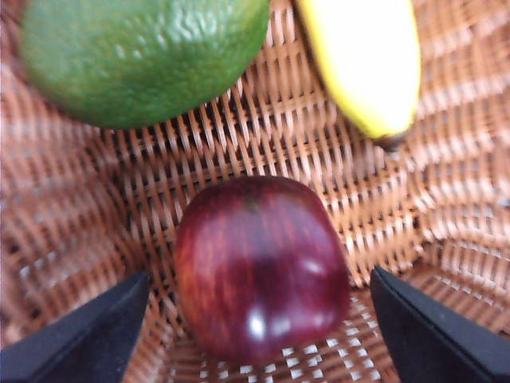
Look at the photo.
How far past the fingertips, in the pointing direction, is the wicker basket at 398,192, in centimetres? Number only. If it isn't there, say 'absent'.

6

